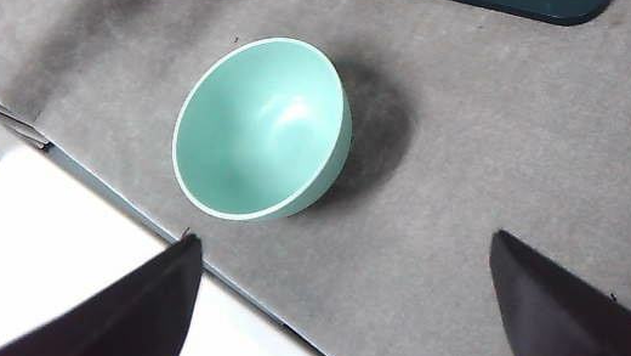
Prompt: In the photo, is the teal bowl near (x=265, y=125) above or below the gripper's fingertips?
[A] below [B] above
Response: [B]

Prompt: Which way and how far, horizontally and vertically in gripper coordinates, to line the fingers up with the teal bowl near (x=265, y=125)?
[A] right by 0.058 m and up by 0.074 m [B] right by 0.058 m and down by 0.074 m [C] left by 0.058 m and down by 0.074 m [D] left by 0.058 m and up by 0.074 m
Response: [C]

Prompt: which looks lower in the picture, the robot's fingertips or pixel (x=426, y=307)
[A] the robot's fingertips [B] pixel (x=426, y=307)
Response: [B]

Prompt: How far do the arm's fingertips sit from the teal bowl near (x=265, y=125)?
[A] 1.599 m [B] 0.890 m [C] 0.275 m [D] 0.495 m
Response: [C]

